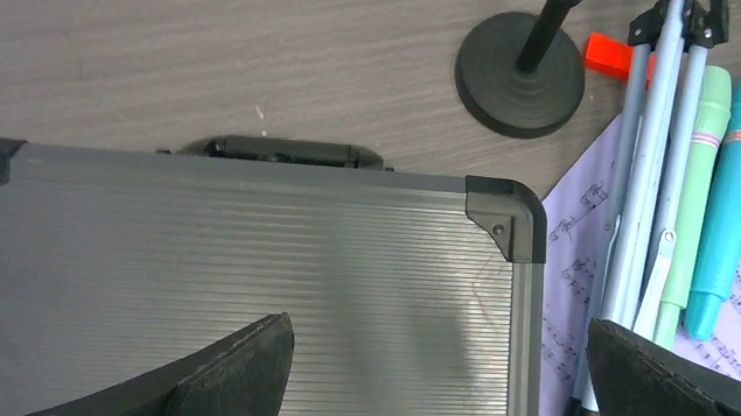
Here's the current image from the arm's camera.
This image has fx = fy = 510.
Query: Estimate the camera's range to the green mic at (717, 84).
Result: Roughly 40.4 centimeters.
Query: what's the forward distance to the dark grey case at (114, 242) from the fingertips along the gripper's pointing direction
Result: Roughly 9.1 centimeters ahead of the tips.
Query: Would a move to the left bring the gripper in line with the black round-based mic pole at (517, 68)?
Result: No
